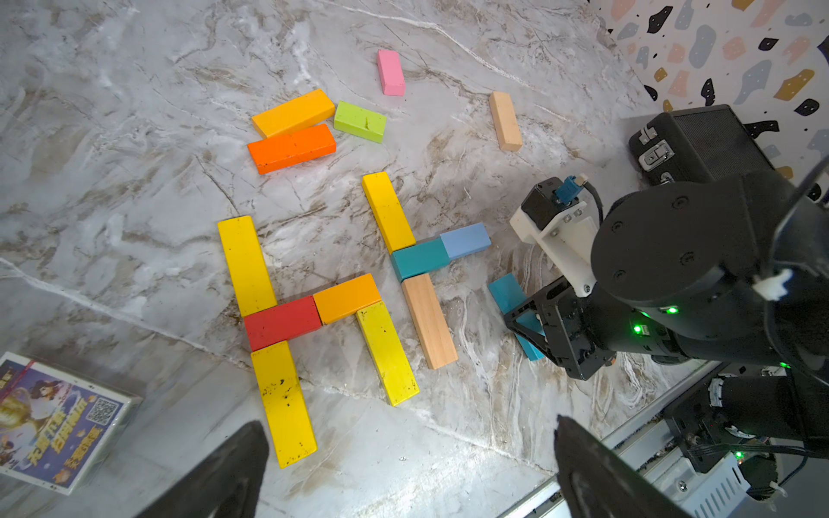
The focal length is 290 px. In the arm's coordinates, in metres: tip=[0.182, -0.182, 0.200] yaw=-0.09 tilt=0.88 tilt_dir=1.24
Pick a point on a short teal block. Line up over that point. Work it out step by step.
Short teal block: at (419, 262)
Going straight down, the gripper lands at: (351, 407)
Offset right in the picture ≈ 0.061 m
Offset up in the picture ≈ 0.133 m
Picture right, in the arm's axes = (cos(yaw), sin(yaw)) = (cos(-0.09), sin(-0.09)) = (0.996, -0.090)
Picture up, in the arm's axes = (-sin(yaw), cos(yaw)) = (0.090, 0.996)
Move = offset right × picture right + offset up × picture up = 0.061 × (0.996, -0.090) + 0.133 × (0.090, 0.996) = (0.073, 0.127) m
Target = tip + move = (0.182, -0.182) + (0.073, 0.127) = (0.255, -0.055) m
Distance to move = √(0.073² + 0.127²) = 0.146 m
Lined up to begin with (within 0.02 m)? 0.146 ≥ 0.02, so no
